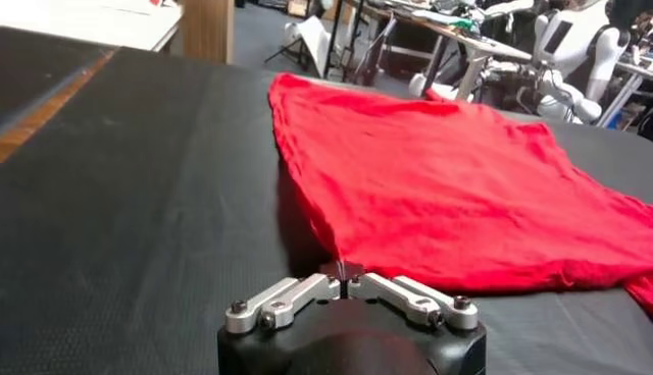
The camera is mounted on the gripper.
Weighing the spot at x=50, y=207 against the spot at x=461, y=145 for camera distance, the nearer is the spot at x=50, y=207.
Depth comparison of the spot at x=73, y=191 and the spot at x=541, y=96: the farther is the spot at x=541, y=96.
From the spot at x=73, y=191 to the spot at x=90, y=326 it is 5.1 in.
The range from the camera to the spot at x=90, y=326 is 7.4 in.
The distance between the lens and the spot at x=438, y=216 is 13.1 in.
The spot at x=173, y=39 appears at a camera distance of 40.6 in.
